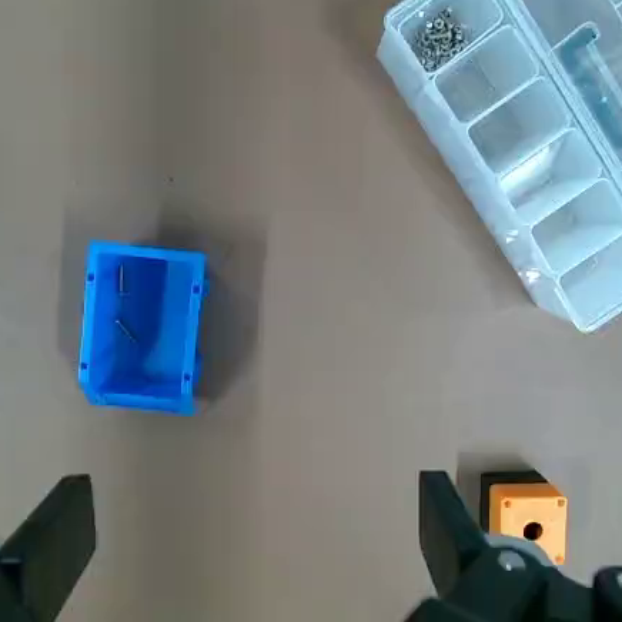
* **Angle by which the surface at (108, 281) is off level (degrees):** 84
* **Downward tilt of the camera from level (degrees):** 81
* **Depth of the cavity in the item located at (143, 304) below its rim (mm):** 76
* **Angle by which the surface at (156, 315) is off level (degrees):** 0
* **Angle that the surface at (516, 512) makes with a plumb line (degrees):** 89
